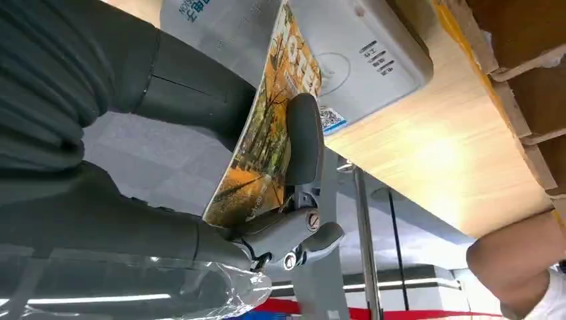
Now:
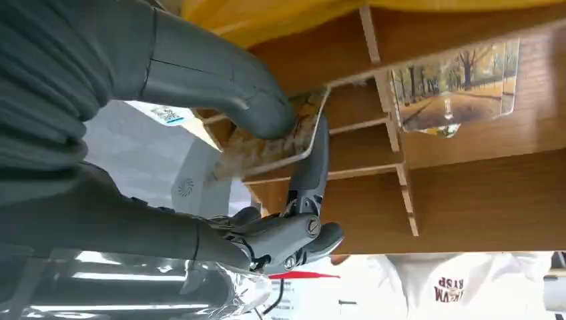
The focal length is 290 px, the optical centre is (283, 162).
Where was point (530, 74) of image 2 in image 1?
out of view
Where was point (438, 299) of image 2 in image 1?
out of view
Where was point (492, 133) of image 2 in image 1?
out of view
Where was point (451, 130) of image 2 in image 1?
out of view
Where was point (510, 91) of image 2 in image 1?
out of view
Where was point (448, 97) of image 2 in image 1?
out of view
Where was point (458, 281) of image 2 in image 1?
out of view
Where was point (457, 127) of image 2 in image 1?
out of view
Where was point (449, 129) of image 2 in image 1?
out of view
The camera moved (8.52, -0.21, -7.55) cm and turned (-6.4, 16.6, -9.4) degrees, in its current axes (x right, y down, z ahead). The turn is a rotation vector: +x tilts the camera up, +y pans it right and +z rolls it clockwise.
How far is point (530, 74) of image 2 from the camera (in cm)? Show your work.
Match in image 1: out of view, so can't triangulate
Estimated depth ≈ 15.3 cm
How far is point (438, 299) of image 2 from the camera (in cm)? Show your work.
Match in image 1: out of view, so can't triangulate
Estimated depth ≈ 72.0 cm
